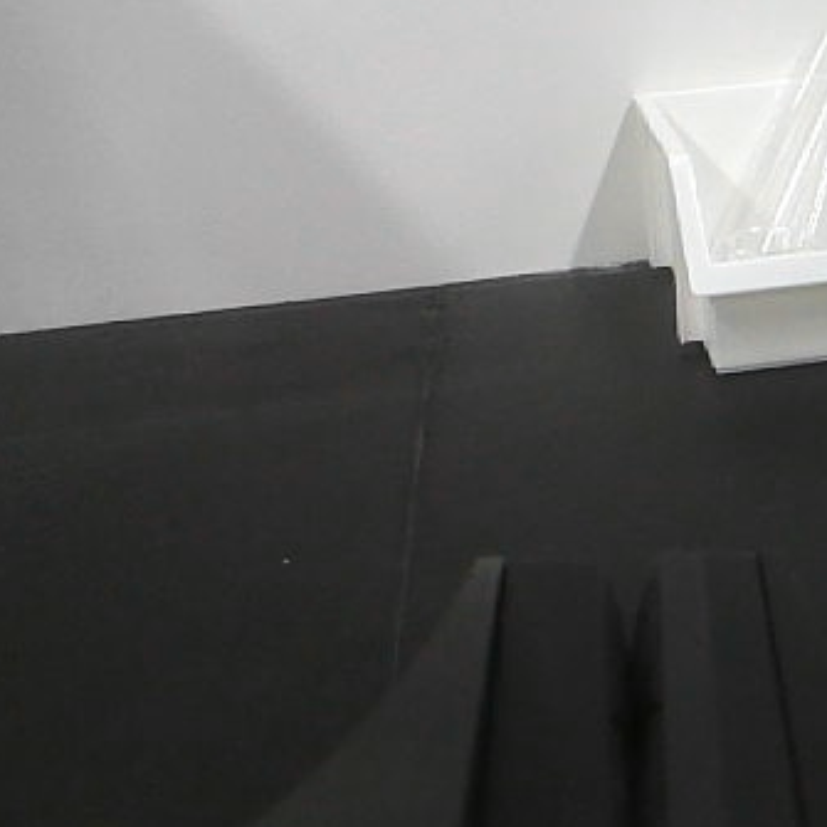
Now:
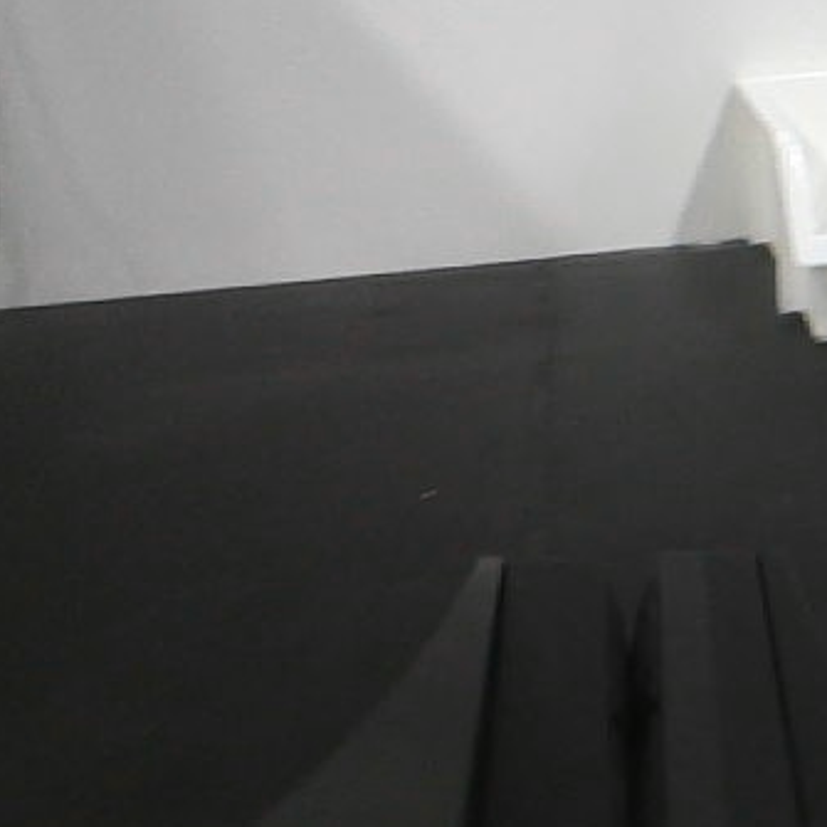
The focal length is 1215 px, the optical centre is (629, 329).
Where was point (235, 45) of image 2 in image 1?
[93, 64]
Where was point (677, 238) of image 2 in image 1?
[576, 261]
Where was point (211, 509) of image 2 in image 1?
[48, 581]
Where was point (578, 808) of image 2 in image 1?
on the gripper
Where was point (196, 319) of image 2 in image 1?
[55, 359]
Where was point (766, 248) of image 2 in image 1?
[667, 271]
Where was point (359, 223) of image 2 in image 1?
[235, 251]
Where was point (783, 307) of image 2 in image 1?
[684, 336]
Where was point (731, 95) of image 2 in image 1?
[630, 112]
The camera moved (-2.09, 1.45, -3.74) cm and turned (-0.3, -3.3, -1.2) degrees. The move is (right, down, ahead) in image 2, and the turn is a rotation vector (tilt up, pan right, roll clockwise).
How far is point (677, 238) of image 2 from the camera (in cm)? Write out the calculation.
In image 1: (576, 261)
Lens distortion: small
With the camera's turn undone = (576, 261) rotated by (0.3, 3.3, 1.2) degrees = (648, 254)
Disparity in x = 648 - 677 = -29 px
Pixels from centre = 648 - 629 = 19 px
Depth = (focal length · move right - pixels from centre · move ahead) / disparity = (1215 · (-2.09) - 19 · (-3.74)) / (-29) = (-2539.35 - (-71.06)) / (-29) = -2468.29 / (-29) = 85.1 cm
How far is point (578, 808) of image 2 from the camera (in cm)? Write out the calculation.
In image 1: it moves with the camera, so can't triangulate
Depth ≈ 7.6 cm
